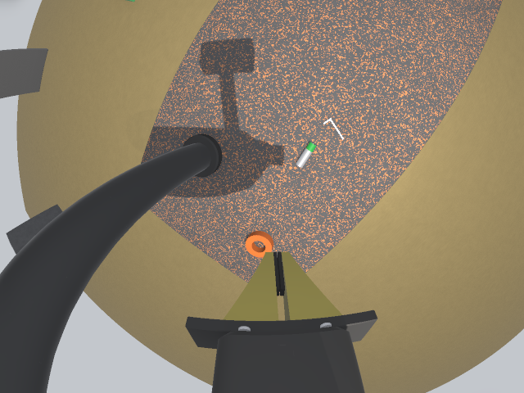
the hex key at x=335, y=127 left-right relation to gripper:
right
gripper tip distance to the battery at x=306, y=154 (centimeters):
27.3
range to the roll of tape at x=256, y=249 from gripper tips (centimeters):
35.8
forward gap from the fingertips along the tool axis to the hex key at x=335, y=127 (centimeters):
26.6
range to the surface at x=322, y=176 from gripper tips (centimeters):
29.0
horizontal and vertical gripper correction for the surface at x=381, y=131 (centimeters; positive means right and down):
20.8, -4.5
